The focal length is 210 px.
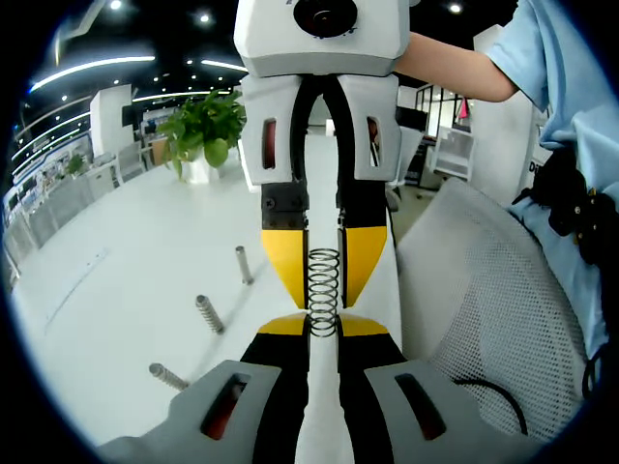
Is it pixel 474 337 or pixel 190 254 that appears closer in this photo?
pixel 474 337

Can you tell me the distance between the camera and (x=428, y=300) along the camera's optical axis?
22.4 cm

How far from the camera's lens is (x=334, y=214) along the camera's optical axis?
1.424ft

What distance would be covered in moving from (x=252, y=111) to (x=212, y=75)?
6.319 metres

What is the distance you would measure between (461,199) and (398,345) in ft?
0.673

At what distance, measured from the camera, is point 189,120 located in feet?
1.459

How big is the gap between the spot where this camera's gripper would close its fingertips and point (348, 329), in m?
0.030

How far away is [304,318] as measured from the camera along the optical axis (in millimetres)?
99

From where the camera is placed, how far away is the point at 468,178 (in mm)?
1739

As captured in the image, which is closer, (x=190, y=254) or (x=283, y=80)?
(x=283, y=80)

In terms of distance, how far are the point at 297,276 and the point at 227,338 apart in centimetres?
15.9

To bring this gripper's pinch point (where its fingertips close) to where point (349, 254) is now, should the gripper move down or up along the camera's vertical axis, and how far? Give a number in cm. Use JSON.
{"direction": "up", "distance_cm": 4.5}

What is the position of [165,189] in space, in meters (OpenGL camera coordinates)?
(-0.521, 0.122, -0.553)

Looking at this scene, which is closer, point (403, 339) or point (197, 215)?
point (403, 339)

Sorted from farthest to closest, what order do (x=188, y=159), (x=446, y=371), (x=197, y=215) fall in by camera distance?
(x=188, y=159), (x=197, y=215), (x=446, y=371)

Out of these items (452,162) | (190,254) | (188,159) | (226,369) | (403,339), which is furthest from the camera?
(452,162)

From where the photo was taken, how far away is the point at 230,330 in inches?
7.67

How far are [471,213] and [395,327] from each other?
0.173 metres

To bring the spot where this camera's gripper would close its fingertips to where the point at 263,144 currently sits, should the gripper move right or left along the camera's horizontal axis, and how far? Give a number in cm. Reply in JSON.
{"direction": "left", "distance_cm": 3.0}

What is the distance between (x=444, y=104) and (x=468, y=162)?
3.090m

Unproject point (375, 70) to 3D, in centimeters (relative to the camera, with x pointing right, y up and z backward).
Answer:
(2.8, 7.7, -7.7)

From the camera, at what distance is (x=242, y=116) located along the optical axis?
1.736ft

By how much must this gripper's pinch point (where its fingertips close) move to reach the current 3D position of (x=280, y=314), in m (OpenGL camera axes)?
(-0.047, -0.045, -0.105)

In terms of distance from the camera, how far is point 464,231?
8.46 inches

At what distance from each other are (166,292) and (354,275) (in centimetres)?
27.5

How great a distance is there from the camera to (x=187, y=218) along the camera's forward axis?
1.307 ft

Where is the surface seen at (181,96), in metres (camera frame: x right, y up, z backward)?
(-3.800, 3.605, -3.887)
